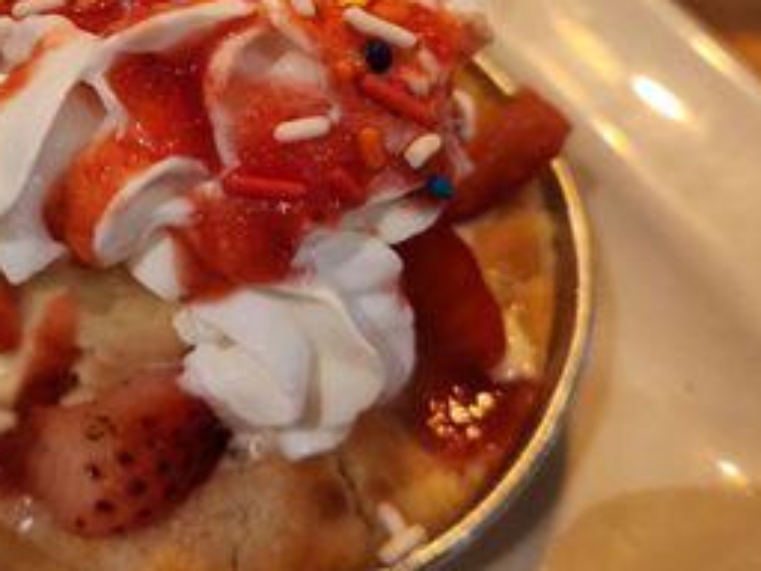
Along the camera's viewing axis, the dessert in skillet at [173, 251] is 23 centimeters out.
The depth of the sliced strawberry at [450, 340] is 25 centimeters.
